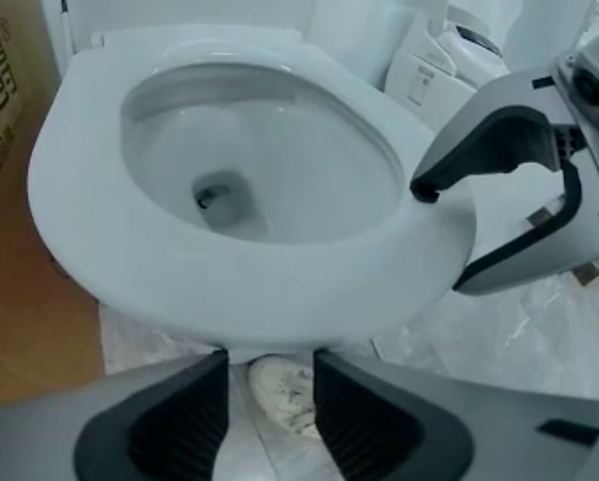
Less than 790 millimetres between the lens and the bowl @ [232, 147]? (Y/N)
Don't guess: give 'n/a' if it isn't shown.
Y
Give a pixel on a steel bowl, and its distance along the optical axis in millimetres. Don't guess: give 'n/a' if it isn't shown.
n/a
